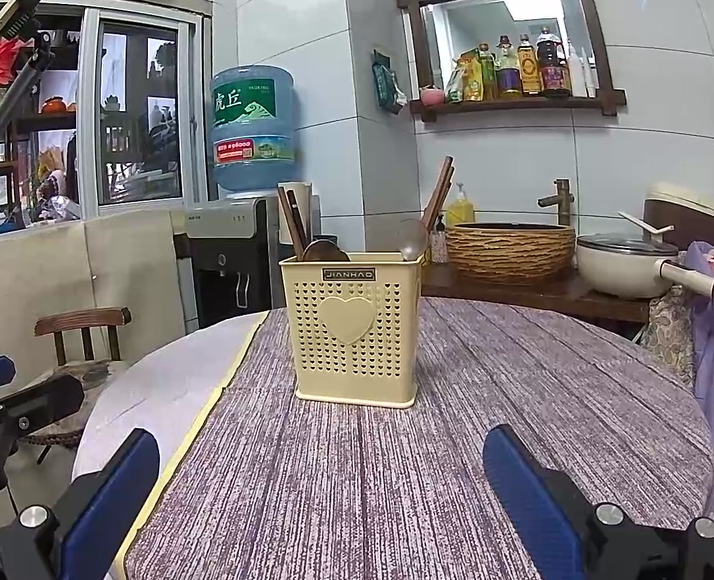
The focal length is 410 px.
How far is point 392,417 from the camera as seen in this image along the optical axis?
390mm

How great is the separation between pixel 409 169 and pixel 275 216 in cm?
57.0

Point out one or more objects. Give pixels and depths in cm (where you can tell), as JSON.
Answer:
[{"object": "round table", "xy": [386, 514], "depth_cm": 25.3}, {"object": "cream perforated utensil holder", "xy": [356, 337], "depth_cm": 40.5}, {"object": "metal spoon", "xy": [413, 238]}, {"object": "wooden spoon", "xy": [320, 251]}]

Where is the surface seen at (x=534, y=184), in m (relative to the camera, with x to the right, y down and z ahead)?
(0.602, -0.360, 1.246)

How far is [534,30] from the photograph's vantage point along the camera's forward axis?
110.1 cm

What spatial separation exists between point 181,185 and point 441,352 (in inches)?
41.80

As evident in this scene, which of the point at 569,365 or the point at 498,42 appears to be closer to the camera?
the point at 569,365

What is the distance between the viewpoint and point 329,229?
4.094 feet

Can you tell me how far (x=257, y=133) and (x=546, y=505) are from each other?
1148mm

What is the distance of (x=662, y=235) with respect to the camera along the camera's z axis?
75.8 centimetres

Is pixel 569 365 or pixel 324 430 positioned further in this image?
pixel 569 365

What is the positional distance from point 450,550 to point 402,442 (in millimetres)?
135

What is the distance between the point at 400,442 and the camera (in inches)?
13.60

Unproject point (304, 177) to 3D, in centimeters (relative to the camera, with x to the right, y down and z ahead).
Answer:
(-16.2, -35.9, 125.3)

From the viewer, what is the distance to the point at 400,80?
1.326 m

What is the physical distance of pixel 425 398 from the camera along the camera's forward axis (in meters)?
0.430

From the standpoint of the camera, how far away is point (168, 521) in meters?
0.234
